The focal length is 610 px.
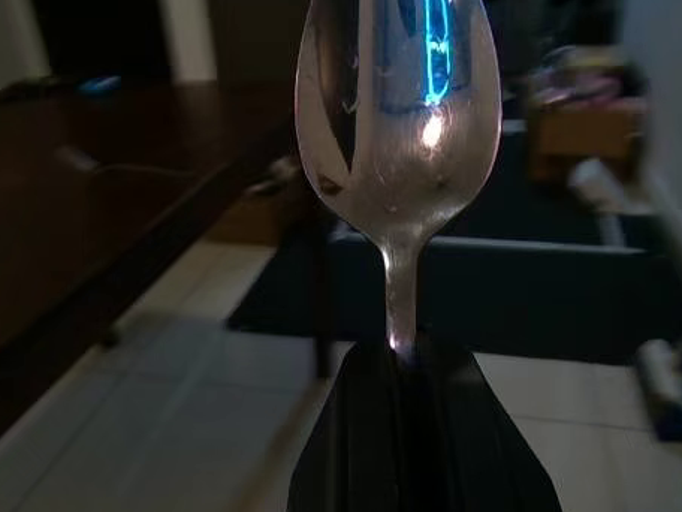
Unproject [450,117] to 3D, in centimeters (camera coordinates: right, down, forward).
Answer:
(2.0, -2.5, 11.1)

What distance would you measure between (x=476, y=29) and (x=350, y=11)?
2.4cm

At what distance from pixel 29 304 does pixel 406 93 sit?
0.476 meters

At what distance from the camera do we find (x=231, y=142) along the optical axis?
87.3 centimetres

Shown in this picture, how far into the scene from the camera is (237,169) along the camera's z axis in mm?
833

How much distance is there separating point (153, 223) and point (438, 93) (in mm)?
570

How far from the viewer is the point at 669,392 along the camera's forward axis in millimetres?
1283

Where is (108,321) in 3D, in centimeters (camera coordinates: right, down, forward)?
(-22.7, 6.4, 58.6)

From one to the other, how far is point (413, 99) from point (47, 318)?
466mm

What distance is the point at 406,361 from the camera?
0.315ft

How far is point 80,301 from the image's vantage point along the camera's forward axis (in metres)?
0.532

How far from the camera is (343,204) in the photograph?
0.392 feet

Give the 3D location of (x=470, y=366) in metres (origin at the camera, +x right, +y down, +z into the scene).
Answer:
(0.021, 0.018, 0.096)

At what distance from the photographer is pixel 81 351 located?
55.1cm

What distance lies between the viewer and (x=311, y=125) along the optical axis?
0.392ft

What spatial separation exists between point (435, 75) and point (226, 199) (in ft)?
2.405

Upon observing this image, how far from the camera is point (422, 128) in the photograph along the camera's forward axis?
4.36 inches
